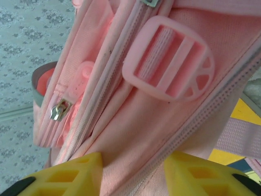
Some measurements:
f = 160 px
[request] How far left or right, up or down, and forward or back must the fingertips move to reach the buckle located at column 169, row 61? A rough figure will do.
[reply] right 2 cm; up 6 cm; forward 0 cm
